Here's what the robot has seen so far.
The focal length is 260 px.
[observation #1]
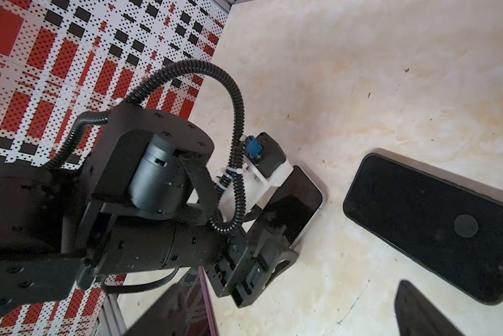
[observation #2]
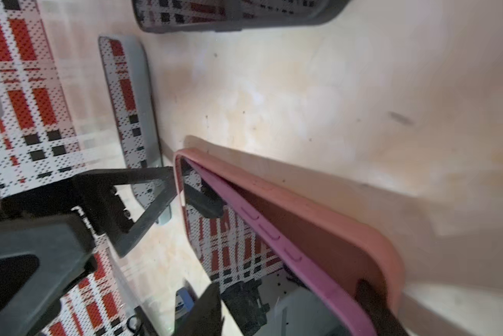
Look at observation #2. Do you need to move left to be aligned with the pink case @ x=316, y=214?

no

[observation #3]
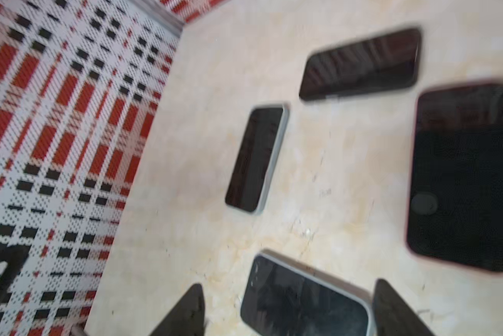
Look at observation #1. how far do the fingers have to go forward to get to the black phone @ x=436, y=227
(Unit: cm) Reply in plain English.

Looking down the gripper's axis, the fingertips are behind the black phone @ x=436, y=227 by 11.4 cm.

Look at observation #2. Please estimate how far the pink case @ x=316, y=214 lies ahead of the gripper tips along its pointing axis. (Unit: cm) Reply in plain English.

The gripper's remaining advance to be level with the pink case @ x=316, y=214 is 1.6 cm.

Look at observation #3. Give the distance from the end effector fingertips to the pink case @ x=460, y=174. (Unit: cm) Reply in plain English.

The distance separating the pink case @ x=460, y=174 from the fingertips is 19.3 cm.

